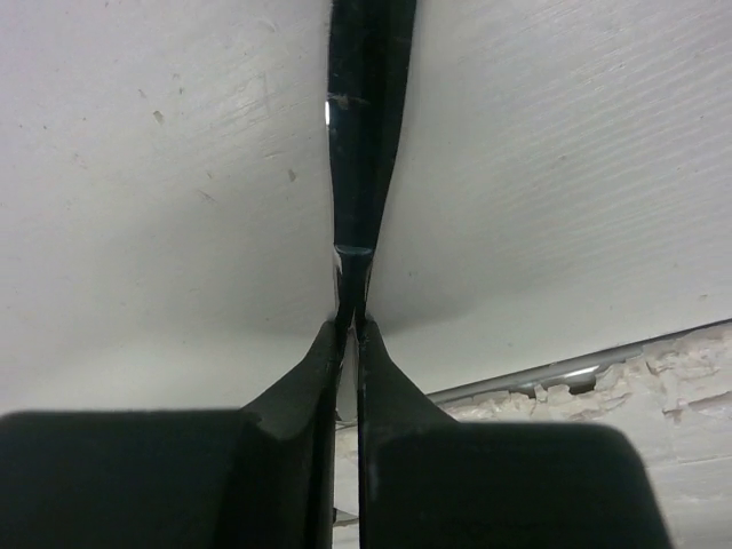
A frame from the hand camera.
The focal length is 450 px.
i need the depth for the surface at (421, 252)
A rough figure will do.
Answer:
I'd say 121 mm.
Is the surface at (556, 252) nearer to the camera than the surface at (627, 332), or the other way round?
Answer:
the surface at (556, 252)
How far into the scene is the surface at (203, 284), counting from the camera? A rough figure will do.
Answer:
Roughly 133 mm.
